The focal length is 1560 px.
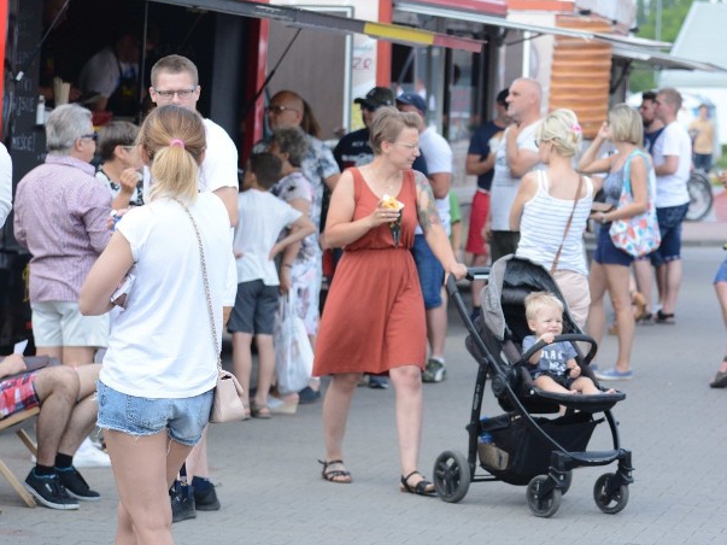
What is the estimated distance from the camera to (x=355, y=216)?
24.0 feet

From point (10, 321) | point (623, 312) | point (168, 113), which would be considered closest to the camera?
point (168, 113)

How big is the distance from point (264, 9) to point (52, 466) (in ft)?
10.9

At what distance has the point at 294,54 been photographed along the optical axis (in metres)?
13.3

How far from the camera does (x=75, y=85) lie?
10.3m

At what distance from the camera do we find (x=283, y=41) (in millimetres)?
13487

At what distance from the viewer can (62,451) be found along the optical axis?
6891 mm

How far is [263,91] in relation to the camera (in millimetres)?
11146

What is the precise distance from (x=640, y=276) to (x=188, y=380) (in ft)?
31.6

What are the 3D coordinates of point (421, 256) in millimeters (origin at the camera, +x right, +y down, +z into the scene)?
(394, -111, 10586)

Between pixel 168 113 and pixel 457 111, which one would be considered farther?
pixel 457 111

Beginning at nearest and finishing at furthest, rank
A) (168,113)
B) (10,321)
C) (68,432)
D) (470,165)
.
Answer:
(168,113), (68,432), (10,321), (470,165)

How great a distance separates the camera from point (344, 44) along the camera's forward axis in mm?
13223

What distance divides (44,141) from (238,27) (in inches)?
97.7

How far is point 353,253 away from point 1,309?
2.22 meters

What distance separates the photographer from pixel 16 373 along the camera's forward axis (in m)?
6.83

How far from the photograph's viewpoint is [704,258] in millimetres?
21704

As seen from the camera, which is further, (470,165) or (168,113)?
(470,165)

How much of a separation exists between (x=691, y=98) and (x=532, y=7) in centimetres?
1984

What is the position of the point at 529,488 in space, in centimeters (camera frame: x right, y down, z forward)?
(75, 98, 705)

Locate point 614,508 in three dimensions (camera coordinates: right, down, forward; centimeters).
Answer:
(115, 108, 715)

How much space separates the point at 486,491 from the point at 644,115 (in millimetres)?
7187

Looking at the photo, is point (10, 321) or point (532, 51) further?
point (532, 51)
